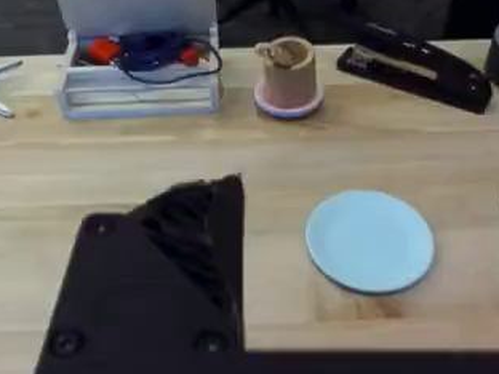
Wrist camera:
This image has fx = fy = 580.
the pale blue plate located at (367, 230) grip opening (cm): 11
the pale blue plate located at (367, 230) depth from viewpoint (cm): 54
